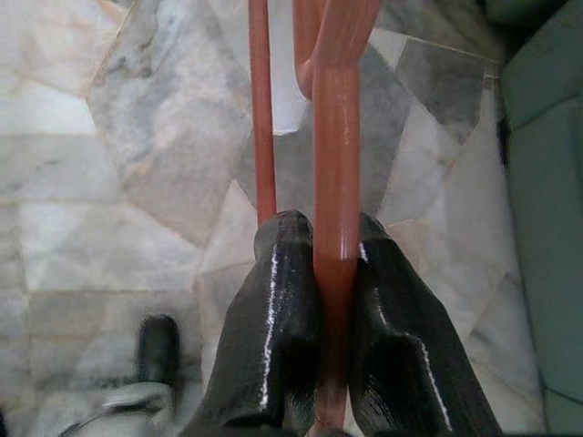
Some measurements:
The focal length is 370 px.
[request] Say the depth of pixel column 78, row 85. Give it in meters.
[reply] 0.697 meters
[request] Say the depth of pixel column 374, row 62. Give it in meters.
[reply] 0.860 meters
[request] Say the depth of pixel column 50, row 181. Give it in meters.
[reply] 0.664 meters
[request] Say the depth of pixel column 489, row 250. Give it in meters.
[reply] 0.874 meters
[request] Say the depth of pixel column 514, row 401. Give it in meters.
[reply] 0.857 meters
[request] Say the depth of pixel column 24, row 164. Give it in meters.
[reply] 0.659 meters
